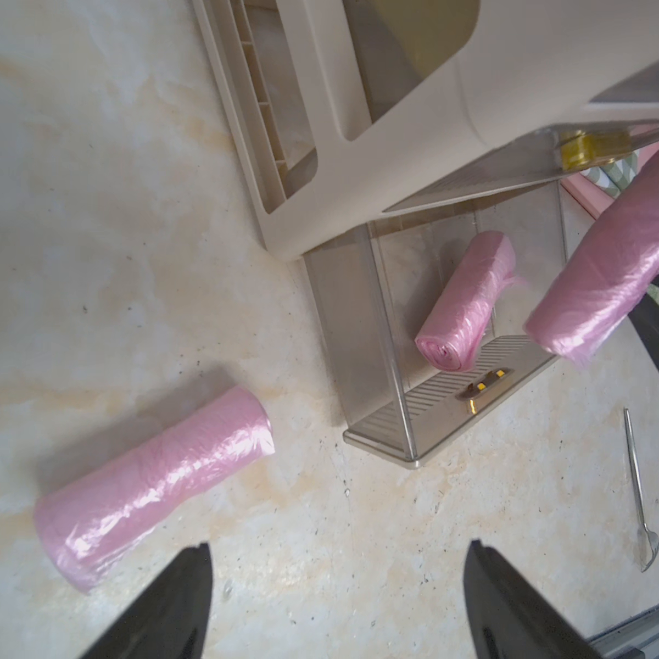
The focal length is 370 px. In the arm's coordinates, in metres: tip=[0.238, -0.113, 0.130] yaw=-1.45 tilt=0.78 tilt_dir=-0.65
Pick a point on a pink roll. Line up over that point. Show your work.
Pink roll: at (93, 520)
Spot straight below the gripper: (216, 475)
Gap right in the image ≈ -0.047 m
Gap up in the image ≈ -0.009 m
Image right, in the arm's axes = (cos(yaw), sin(yaw)) = (cos(-1.45), sin(-1.45)) = (0.121, -0.993)
Image up, in the arm's axes = (-sin(yaw), cos(yaw)) = (0.993, 0.121)
Move = gap right * image right + gap up * image up = -0.047 * (0.121, -0.993) + (-0.009) * (0.993, 0.121) = (-0.015, 0.046) m
Target = tip + move = (0.238, -0.113) + (-0.015, 0.046) = (0.223, -0.067) m
Distance to move = sqrt((-0.015)^2 + 0.046^2) = 0.048 m
Already lined up (within 0.02 m)? 0.048 >= 0.02, so no
